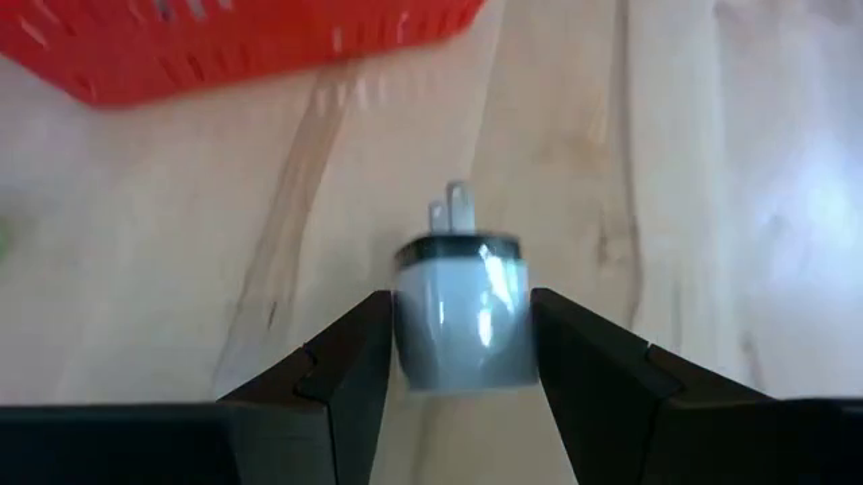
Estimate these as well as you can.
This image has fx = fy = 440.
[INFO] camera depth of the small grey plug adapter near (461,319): 0.101 m
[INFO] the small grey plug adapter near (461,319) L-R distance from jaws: left 0.004 m
